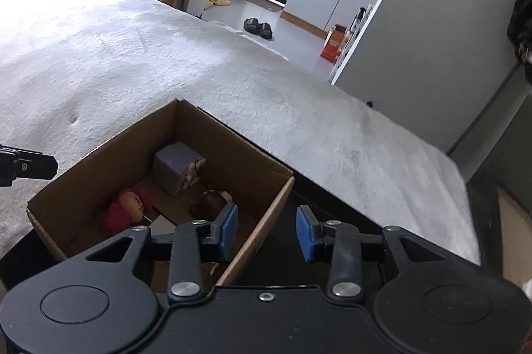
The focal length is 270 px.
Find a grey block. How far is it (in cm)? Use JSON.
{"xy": [173, 169], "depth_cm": 27.2}
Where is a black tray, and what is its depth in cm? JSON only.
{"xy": [331, 200], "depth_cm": 36.0}
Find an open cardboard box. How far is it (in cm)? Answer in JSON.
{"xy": [87, 174], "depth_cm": 19.6}
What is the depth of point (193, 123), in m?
0.285
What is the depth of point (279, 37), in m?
2.180
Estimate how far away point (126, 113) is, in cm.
36.7
